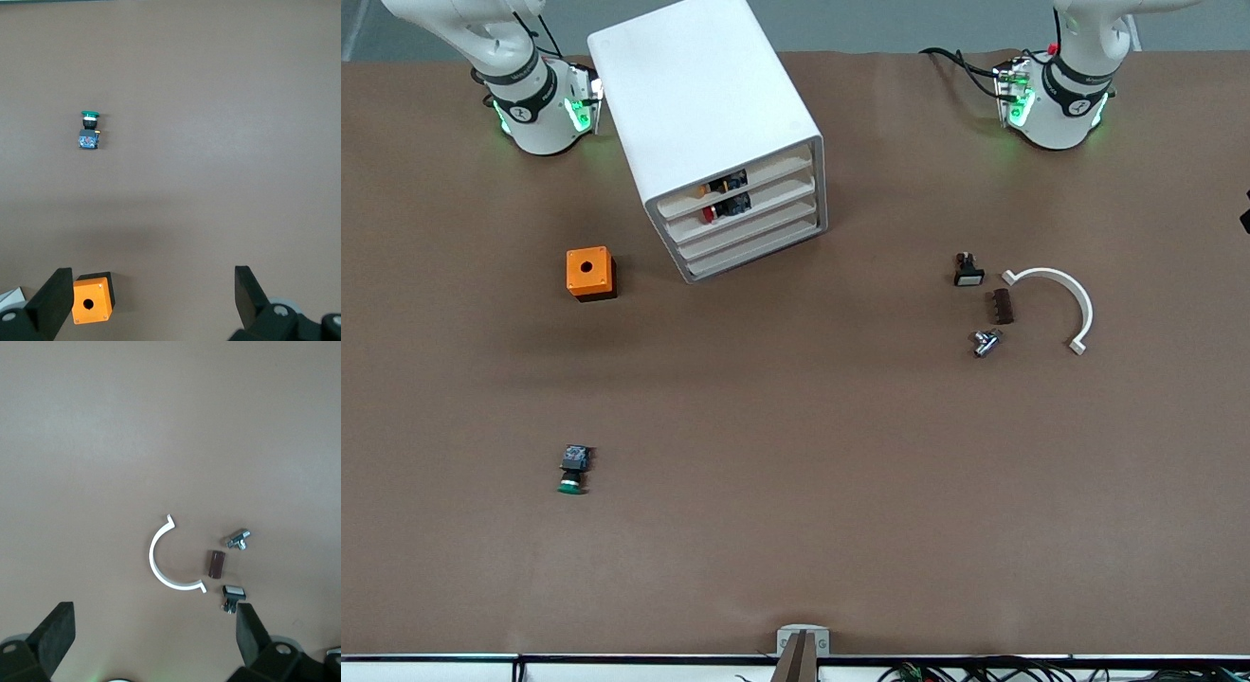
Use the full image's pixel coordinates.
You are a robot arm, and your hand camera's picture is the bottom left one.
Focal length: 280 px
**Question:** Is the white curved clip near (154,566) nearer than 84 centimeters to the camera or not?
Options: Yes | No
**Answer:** Yes

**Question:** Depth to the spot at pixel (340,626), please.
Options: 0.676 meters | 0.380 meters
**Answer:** 0.676 meters

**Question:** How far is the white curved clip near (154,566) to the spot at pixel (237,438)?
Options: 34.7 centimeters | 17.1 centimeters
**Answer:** 34.7 centimeters

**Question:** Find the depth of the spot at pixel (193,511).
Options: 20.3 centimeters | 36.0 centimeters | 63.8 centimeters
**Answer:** 63.8 centimeters

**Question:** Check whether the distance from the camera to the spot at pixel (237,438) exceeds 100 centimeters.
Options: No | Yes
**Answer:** No

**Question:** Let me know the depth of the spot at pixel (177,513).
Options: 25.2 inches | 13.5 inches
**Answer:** 25.2 inches

